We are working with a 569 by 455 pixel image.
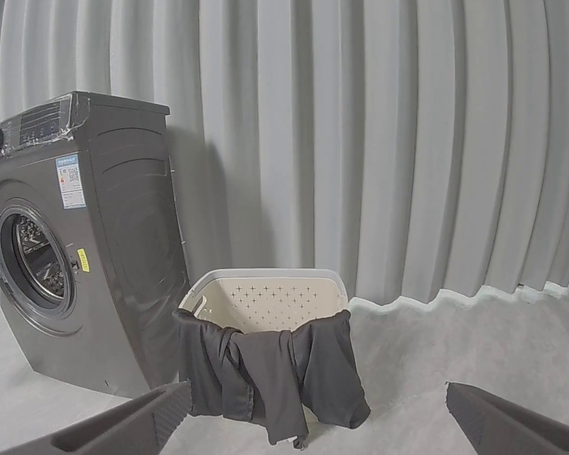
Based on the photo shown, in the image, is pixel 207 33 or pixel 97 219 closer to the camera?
pixel 97 219

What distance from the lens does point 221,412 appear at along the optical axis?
0.561m

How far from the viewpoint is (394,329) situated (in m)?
0.998

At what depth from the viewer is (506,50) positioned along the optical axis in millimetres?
769

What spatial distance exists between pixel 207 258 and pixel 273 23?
3.132 feet

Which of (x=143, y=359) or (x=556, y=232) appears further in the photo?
(x=556, y=232)

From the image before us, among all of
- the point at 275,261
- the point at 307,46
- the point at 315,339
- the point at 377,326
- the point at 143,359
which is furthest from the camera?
the point at 275,261

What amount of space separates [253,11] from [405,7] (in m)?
0.561

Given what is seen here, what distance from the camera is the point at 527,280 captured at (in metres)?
1.073

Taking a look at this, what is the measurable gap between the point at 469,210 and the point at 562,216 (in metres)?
0.537

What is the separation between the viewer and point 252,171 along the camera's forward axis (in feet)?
3.515

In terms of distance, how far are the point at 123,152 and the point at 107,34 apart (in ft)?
2.601

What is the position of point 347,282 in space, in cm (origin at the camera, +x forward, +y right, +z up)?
(112.8, 26.4, -23.2)

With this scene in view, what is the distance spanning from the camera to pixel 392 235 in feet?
3.427

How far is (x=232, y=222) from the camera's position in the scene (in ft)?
3.487

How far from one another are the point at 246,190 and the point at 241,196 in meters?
0.030

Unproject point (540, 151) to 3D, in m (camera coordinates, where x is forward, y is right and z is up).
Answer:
(0.871, 1.082, 0.351)

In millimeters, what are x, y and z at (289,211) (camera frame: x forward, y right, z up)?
(1047, 19, 61)

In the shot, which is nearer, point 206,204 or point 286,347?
point 286,347

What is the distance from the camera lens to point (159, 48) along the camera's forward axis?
2.987 feet

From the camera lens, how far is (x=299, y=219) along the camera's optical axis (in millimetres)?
1051

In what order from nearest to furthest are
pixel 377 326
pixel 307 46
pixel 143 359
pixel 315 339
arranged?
pixel 315 339, pixel 143 359, pixel 307 46, pixel 377 326

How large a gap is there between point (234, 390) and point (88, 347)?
478 mm
